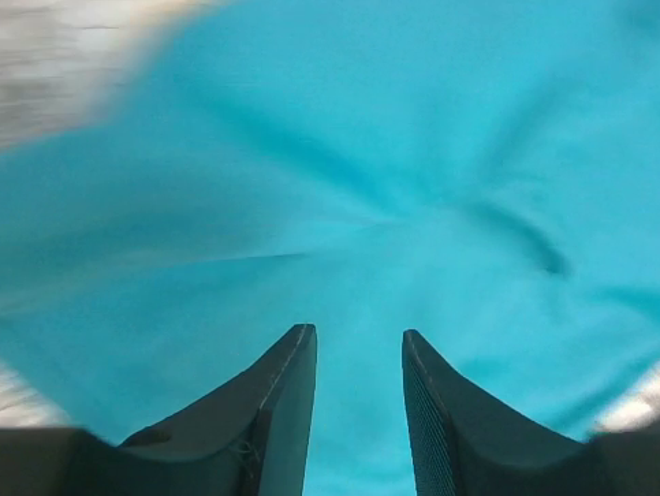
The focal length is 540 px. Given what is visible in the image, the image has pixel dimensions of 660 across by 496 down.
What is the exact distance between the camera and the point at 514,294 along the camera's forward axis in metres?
0.263

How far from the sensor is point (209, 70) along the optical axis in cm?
17.3

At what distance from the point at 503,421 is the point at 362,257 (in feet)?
0.487

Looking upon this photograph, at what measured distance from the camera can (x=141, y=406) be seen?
8.85 inches

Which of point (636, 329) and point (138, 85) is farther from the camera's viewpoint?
point (636, 329)

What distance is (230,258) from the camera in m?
0.207

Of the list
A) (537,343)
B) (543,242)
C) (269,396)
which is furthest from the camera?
(537,343)

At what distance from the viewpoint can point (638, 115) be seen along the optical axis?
236 mm

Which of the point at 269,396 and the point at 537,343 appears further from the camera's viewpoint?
the point at 537,343

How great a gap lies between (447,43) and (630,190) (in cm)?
13.1

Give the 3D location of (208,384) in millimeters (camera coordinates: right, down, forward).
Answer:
(-52, 59, 230)

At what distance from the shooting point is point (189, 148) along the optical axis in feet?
0.594

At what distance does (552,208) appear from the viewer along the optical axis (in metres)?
0.245

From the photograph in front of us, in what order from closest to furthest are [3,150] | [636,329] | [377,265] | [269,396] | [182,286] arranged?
[269,396] → [3,150] → [182,286] → [377,265] → [636,329]

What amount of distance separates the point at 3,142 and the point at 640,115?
25.0 cm

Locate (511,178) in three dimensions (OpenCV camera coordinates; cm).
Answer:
(7.9, -3.0, 22.9)

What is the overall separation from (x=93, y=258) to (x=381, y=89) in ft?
0.384

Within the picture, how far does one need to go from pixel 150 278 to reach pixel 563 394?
248 millimetres

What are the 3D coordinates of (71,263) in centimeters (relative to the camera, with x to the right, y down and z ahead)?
(-8.9, 0.5, 18.9)

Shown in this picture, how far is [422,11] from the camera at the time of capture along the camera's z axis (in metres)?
0.184

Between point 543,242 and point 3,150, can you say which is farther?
point 543,242

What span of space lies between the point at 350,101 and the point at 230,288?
85mm

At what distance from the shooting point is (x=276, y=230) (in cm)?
20.6
